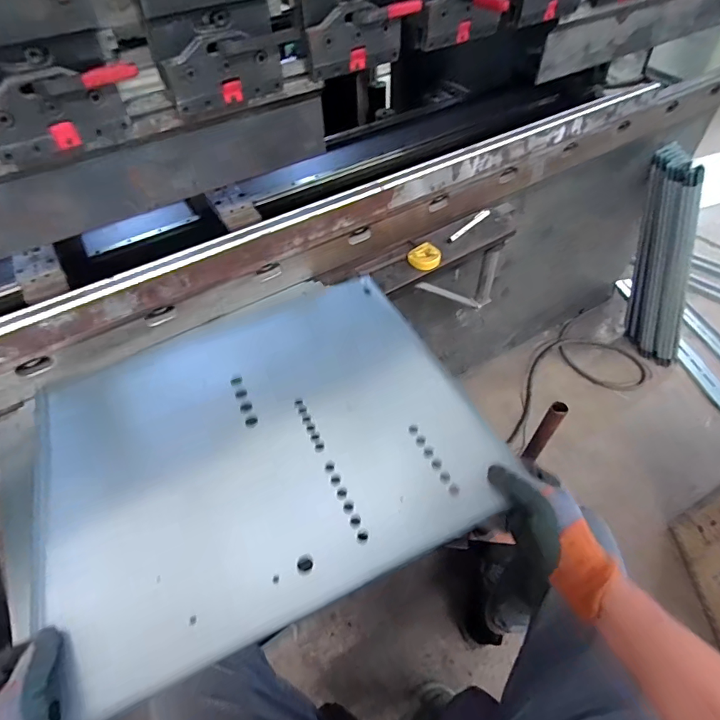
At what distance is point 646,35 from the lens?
106.4cm

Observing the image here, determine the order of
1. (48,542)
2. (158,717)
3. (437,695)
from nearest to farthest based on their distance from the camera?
(48,542) → (158,717) → (437,695)

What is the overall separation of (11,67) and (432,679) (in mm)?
1321

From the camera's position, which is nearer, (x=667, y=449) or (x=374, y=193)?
(x=374, y=193)

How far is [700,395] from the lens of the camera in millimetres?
1669

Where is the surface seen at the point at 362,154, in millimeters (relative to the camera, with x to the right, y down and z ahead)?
(6, -527, 1158)

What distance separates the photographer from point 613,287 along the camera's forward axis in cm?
205.7

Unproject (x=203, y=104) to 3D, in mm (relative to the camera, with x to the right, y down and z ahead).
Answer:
(-208, -339, 601)

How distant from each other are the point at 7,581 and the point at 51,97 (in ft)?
1.901

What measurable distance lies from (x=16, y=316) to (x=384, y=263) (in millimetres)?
649

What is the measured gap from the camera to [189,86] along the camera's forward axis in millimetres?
577

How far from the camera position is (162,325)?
790 millimetres

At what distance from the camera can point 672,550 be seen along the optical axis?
4.088 ft

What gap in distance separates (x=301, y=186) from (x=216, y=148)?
369 millimetres

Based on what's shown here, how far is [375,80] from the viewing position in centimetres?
247.0

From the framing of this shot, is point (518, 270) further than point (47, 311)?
Yes

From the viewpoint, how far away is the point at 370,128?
1.208 m

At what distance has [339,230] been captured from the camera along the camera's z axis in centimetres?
87.0

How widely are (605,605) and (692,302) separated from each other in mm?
2069

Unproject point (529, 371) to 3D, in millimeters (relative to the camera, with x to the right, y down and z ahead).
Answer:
(631, 43, 1677)

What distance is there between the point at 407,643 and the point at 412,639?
0.62 inches

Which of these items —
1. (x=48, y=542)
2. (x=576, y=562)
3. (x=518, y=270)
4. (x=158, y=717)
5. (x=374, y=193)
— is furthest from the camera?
(x=518, y=270)

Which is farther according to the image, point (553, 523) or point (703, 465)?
point (703, 465)
